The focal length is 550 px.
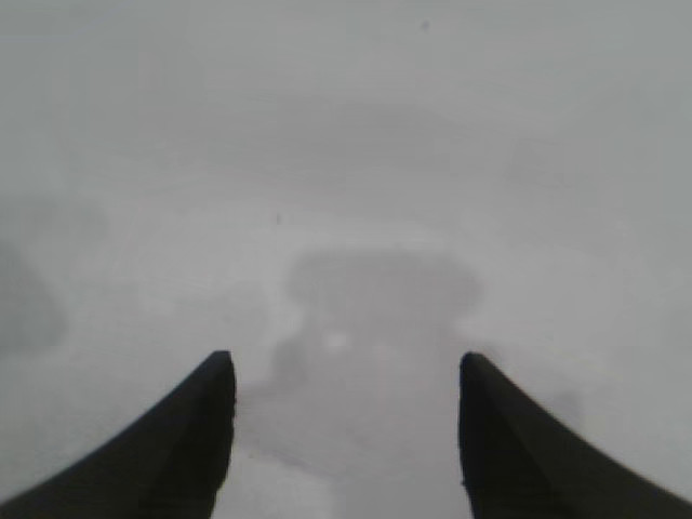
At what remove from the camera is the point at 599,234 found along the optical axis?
0.900 ft

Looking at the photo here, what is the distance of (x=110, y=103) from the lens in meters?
0.303

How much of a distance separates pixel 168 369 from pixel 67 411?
52mm

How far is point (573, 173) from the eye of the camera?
0.281 m

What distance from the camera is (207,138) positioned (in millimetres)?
296

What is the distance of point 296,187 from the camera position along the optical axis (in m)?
0.288

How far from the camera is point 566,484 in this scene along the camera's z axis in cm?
7.4

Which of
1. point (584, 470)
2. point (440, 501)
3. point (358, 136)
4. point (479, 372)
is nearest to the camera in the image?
point (584, 470)

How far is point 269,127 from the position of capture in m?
0.296

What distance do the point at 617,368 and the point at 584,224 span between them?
0.070 meters

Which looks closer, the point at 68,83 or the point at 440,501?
the point at 440,501

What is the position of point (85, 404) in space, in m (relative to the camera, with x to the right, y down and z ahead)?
(-0.128, 0.076, 0.272)

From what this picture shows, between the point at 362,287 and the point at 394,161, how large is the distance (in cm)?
6.8

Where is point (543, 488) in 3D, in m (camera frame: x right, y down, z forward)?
(0.026, 0.033, 0.076)

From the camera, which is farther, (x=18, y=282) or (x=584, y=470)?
(x=18, y=282)

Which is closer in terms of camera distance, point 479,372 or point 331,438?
point 479,372

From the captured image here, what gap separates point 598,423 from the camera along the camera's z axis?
25.7cm

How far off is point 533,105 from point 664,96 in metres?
0.066

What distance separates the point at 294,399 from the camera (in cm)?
26.7

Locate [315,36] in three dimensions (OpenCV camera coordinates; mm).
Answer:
(-19, -116, 304)

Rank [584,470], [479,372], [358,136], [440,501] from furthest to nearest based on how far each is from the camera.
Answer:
[358,136], [440,501], [479,372], [584,470]

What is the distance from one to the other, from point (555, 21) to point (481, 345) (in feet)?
0.582

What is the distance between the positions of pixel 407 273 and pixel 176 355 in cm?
12.1
